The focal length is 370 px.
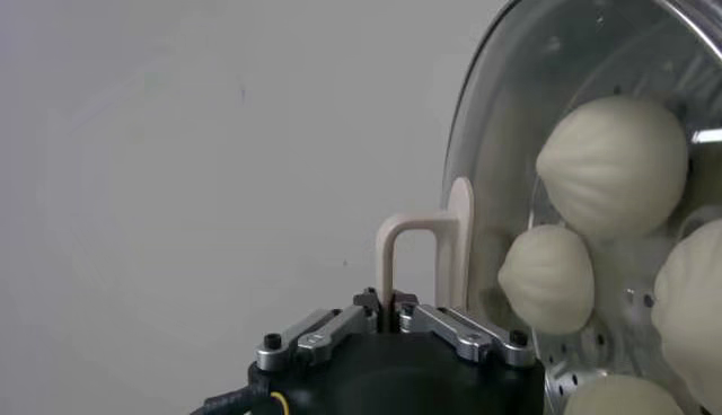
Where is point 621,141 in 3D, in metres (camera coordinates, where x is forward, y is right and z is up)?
(0.181, 0.126, 0.034)

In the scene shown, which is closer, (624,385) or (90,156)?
(624,385)

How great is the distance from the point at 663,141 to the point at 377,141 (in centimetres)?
35.2

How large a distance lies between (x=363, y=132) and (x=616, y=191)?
35.3 cm

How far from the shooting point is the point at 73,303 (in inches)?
19.75

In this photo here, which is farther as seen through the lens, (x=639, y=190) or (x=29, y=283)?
(x=29, y=283)

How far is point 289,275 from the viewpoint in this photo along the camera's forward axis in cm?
50.8

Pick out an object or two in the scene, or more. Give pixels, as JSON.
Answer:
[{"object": "glass", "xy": [508, 135]}]

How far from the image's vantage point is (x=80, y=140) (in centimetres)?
49.0

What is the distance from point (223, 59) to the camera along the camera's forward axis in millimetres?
487

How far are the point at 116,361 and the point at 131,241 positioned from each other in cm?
17.0

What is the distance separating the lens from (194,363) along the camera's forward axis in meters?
0.51

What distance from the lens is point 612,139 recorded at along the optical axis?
7.21 inches

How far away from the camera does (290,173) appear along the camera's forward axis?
0.50 meters

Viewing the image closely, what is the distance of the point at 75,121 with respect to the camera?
488 mm

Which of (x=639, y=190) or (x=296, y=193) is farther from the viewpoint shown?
(x=296, y=193)

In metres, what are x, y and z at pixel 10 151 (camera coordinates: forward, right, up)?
(0.487, -0.469, 0.079)

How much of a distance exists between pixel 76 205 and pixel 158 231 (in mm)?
115
